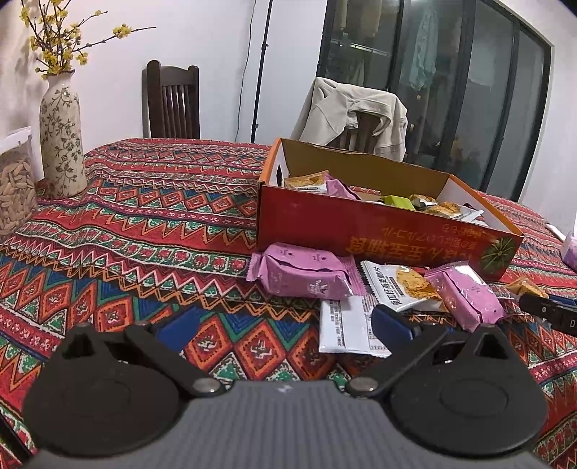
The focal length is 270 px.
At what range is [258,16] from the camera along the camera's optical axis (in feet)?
4.131

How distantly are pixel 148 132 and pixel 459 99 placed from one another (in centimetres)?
220.6

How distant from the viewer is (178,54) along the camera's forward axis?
30.13 inches

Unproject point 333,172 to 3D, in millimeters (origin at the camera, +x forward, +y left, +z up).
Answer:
(441, -80, 115)

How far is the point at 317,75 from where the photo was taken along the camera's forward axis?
1.645 metres

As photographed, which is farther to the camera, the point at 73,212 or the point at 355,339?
the point at 73,212

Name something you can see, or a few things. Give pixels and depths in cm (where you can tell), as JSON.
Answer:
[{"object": "white cracker packet", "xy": [398, 287], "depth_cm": 22.4}, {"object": "purple packet", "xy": [303, 274], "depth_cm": 19.7}, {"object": "dark wooden chair", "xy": [173, 101], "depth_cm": 79.5}, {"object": "flat white packet", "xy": [346, 324], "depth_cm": 18.2}, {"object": "whole flowered vase", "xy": [61, 133]}]

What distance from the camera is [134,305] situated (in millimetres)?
180

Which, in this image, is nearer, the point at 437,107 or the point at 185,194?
the point at 185,194

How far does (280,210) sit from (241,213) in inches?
4.11

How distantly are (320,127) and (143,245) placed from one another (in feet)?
3.647

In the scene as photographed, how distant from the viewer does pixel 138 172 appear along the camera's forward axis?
407 millimetres

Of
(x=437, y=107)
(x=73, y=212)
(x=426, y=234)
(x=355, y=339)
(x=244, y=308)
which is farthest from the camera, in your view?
(x=437, y=107)

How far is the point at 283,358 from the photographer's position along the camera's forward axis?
0.547ft

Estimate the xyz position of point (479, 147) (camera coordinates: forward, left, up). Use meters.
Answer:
(1.879, -1.764, 0.844)

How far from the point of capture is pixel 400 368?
0.065 m

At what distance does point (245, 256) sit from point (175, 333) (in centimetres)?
15.4

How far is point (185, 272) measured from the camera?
22.2cm
